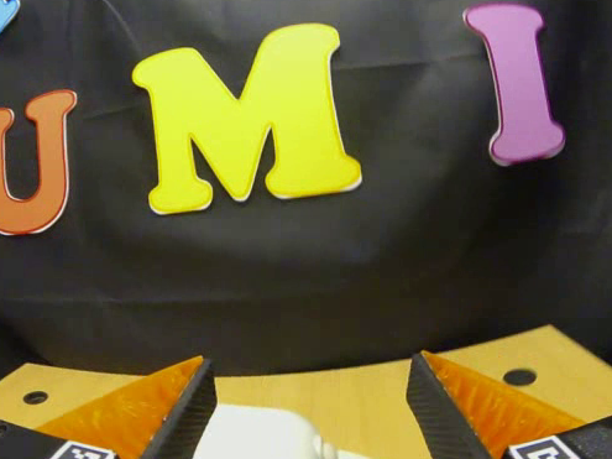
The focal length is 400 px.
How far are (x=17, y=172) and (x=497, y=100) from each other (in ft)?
2.82

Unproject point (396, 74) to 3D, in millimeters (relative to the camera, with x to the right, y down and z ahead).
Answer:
(139, -268, 549)

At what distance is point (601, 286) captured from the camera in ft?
1.98

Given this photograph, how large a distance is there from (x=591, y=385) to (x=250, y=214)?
0.58 metres

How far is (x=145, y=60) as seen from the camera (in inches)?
21.62

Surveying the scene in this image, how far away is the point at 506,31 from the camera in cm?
52.4

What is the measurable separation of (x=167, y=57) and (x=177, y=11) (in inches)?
3.83

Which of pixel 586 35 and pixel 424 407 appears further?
pixel 586 35

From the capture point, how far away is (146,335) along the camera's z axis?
2.072 feet

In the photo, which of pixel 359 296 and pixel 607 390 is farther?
pixel 359 296

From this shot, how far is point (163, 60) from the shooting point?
549mm

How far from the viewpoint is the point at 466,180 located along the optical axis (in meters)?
0.58

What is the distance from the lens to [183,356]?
25.16 inches

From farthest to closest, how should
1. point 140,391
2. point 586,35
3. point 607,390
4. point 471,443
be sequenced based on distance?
point 586,35 > point 607,390 > point 140,391 > point 471,443

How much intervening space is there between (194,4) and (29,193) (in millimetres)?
483

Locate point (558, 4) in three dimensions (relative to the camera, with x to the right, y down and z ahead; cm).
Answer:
(47.3, -46.4, 50.2)

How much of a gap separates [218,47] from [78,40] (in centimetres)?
28.2

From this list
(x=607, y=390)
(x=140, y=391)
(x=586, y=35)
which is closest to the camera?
(x=140, y=391)

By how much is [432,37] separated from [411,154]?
0.22 metres

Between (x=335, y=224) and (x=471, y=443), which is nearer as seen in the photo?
(x=471, y=443)

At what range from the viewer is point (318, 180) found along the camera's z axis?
578 mm

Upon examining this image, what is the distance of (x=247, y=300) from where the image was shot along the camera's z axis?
0.62 m

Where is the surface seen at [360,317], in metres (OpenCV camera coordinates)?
(0.088, 0.165, 0.627)
